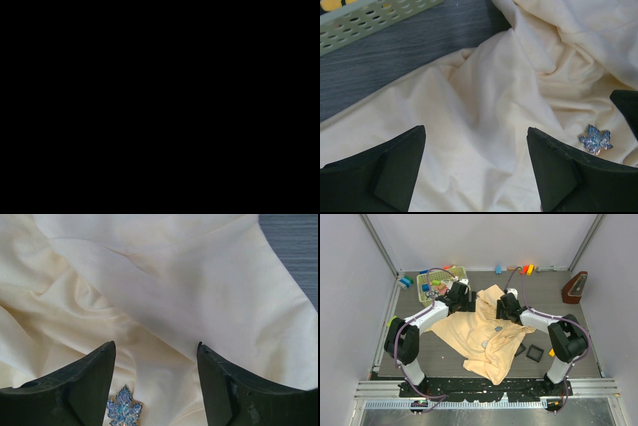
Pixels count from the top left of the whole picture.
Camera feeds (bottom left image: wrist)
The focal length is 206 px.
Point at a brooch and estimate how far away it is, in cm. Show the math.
Pixel: (124, 414)
Opposite edges: (123, 386), (125, 425)
Size in pixels = sqrt((125 - 123)^2 + (425 - 386)^2) = 39 px
Physical size: about 4.0 cm
Distance from the camera = focal length * physical size / size in pixels = 206 * 4.0 / 39 = 21.1 cm
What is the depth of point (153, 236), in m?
0.158
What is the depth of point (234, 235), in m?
0.161
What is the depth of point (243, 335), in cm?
17.9
